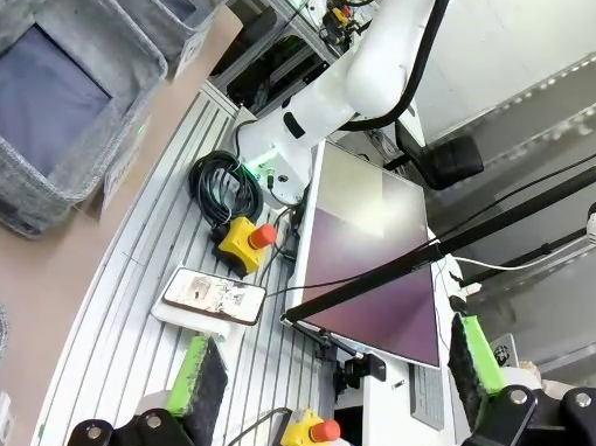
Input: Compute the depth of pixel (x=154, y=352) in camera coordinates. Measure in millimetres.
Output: 579
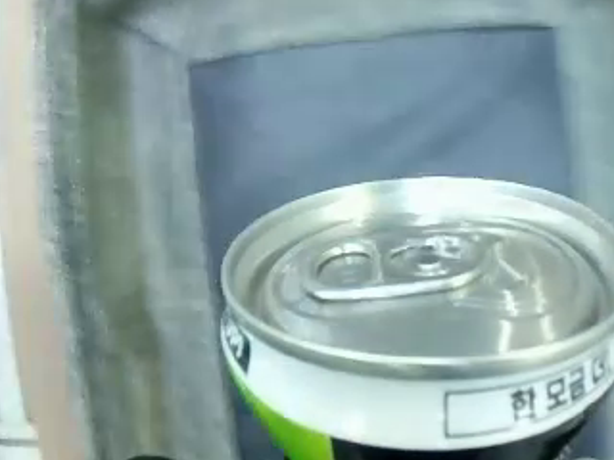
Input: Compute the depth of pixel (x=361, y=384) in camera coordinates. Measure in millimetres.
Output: 92
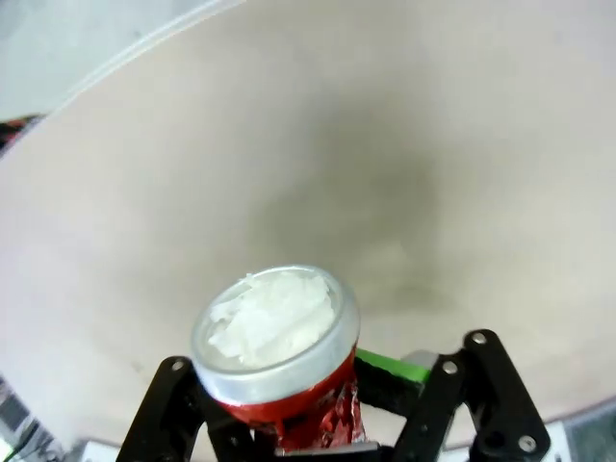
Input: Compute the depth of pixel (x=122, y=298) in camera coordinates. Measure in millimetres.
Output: 191
